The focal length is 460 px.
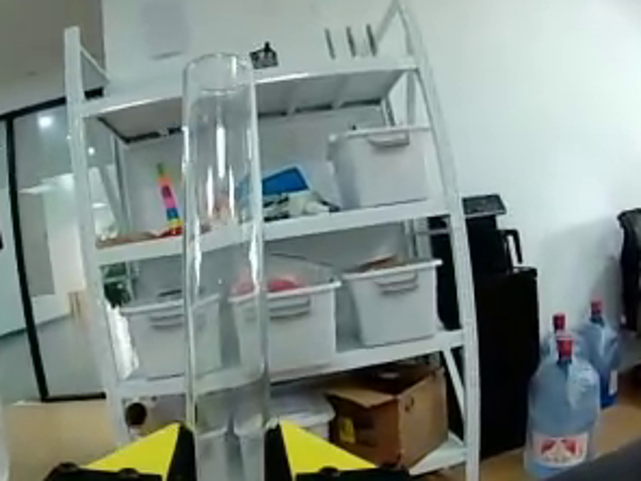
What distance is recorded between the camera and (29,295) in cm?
290.9

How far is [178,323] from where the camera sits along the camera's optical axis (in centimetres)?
126.2

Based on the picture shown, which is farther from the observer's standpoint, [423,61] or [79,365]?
[79,365]

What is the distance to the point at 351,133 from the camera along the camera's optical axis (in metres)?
1.35

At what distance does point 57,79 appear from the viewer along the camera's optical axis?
2837 mm

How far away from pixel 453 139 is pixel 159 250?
1310 millimetres

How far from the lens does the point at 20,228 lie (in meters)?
2.91

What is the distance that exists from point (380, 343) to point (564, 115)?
4.863ft

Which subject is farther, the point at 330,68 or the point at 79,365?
the point at 79,365

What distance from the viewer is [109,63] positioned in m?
1.73

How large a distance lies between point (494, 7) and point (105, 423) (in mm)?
3159

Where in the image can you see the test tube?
(224, 256)

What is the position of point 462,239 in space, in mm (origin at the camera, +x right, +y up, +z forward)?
(448, 6, 1394)

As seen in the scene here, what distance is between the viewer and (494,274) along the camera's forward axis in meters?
1.62

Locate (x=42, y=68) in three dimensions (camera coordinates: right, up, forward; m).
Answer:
(-2.038, 1.351, 2.816)

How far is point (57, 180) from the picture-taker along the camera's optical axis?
2.94m

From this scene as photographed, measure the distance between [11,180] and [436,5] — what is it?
10.254 ft

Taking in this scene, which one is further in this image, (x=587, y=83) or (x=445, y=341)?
(x=587, y=83)
